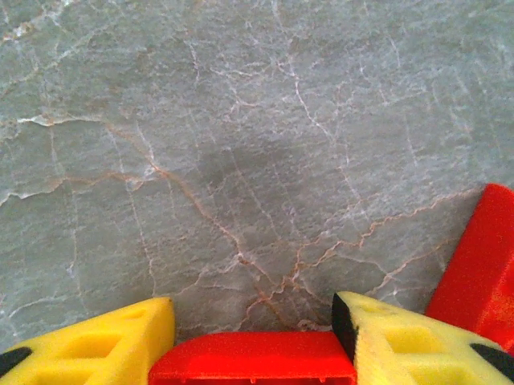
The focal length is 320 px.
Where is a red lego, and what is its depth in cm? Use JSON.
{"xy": [263, 357], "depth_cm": 7.3}
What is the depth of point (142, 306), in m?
0.082
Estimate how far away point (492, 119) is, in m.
0.093
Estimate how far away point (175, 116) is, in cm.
9.1
